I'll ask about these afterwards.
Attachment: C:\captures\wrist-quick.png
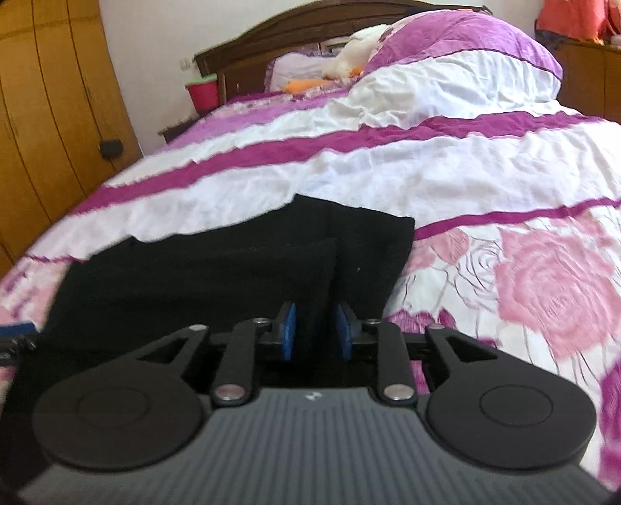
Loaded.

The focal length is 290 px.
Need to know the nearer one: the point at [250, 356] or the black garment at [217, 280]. The point at [250, 356].
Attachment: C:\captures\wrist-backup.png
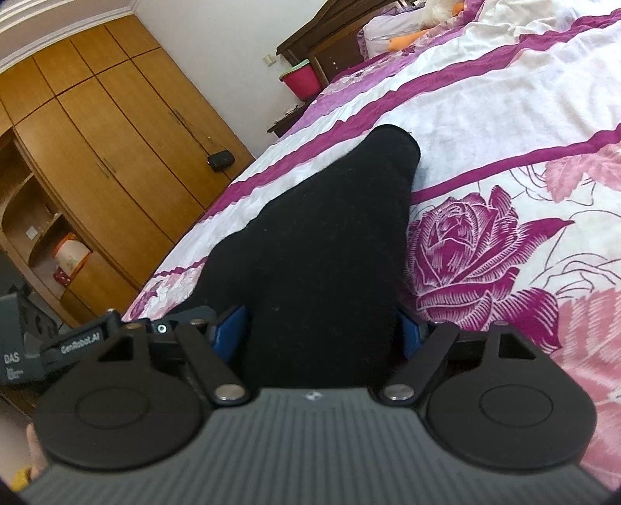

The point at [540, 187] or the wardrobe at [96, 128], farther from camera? The wardrobe at [96, 128].
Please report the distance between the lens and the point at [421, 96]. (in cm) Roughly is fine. ~31 cm.
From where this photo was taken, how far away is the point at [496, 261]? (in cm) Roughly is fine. ~12 cm.
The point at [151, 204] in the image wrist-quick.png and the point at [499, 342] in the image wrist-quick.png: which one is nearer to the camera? The point at [499, 342] in the image wrist-quick.png.
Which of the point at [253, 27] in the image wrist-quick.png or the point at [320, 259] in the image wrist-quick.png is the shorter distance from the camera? The point at [320, 259] in the image wrist-quick.png.
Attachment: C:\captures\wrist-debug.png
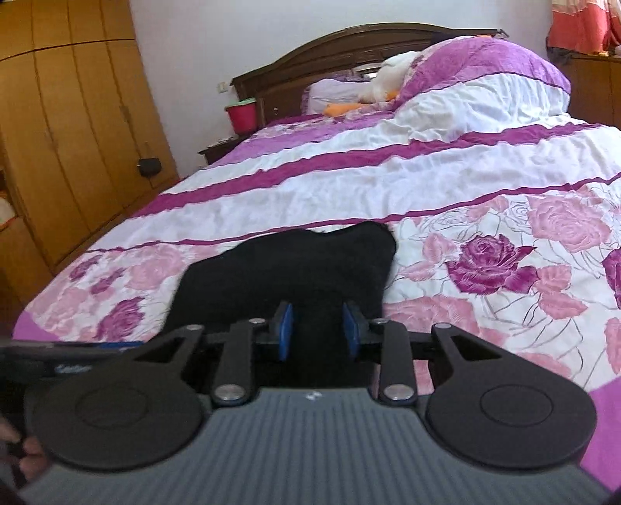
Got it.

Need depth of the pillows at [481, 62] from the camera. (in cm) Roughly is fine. ~70 cm.
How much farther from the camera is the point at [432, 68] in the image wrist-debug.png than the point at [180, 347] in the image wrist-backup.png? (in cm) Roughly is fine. 87 cm.
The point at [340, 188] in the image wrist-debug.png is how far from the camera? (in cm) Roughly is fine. ~47 cm.
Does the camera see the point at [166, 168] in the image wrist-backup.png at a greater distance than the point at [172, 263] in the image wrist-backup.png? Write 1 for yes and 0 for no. 1
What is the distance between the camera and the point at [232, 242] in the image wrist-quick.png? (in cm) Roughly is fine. ~28 cm.
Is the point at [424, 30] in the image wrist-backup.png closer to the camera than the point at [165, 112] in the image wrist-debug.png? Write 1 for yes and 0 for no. 1
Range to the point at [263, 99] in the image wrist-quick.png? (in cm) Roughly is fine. ~145 cm.
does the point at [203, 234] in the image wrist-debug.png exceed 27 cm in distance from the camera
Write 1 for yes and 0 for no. 1
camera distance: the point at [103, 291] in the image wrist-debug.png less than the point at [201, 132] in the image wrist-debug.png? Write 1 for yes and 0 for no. 1
